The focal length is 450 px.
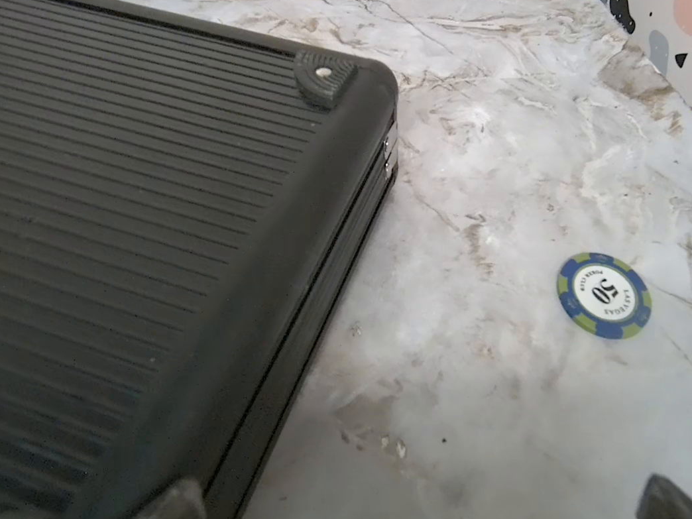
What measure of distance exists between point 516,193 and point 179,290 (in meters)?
0.162

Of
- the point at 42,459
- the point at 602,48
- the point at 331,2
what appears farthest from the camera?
the point at 331,2

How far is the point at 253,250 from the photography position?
0.424 feet

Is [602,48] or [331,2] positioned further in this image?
[331,2]

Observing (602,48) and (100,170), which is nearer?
(100,170)

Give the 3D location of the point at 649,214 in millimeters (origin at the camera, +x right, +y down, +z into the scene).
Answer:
(153, -21, 201)

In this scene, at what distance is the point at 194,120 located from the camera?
0.536ft

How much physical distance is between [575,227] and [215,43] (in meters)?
0.176

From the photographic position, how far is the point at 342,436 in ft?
0.516

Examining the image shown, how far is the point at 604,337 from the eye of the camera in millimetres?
167

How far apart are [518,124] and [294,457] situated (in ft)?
0.656

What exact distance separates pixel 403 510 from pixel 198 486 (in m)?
0.069

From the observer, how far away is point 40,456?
10.3cm

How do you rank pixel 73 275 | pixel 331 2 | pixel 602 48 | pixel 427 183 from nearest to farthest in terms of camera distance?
pixel 73 275
pixel 427 183
pixel 602 48
pixel 331 2

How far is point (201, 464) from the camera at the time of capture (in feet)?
0.346

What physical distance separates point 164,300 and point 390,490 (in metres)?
0.088

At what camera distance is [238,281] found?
123 mm

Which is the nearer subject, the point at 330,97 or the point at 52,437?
the point at 52,437

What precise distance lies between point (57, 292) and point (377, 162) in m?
0.106

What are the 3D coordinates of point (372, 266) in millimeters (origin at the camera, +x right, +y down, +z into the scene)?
(13, 3, 197)

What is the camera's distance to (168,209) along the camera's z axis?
0.460 feet

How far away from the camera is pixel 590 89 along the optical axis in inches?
10.33

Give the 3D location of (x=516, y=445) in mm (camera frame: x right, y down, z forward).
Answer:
(60, 61, 149)
